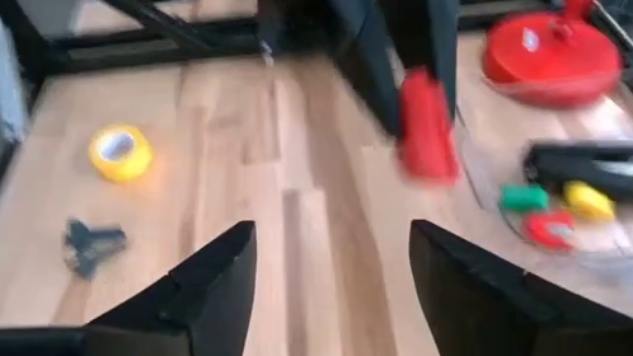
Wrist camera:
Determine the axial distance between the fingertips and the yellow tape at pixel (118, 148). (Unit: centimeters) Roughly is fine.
35cm
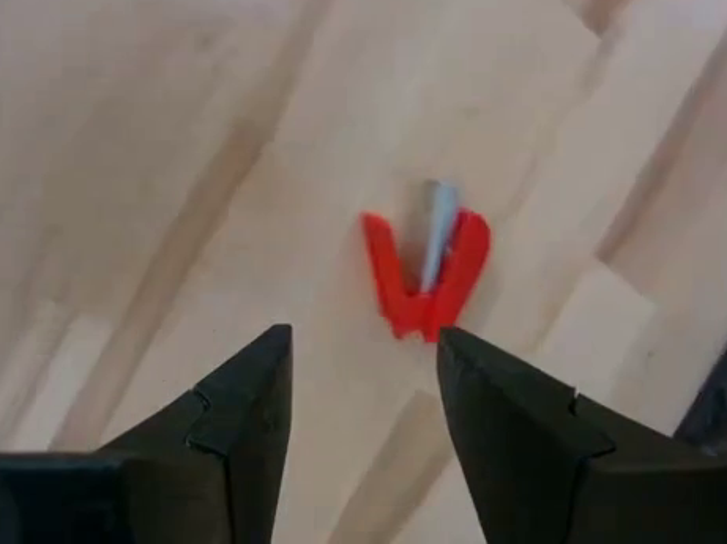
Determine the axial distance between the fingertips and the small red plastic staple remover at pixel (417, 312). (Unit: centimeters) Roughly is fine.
4cm
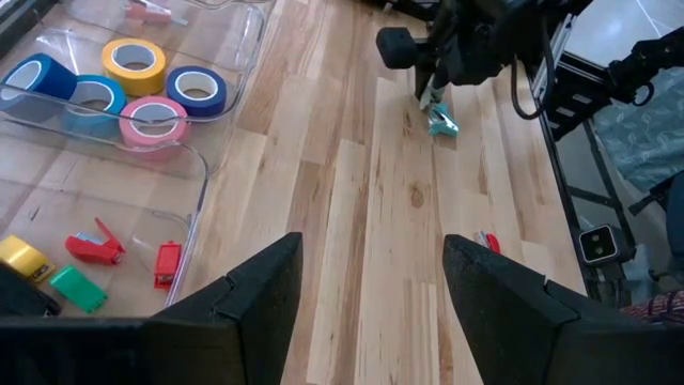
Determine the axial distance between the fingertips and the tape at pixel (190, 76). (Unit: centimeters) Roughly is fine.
31cm
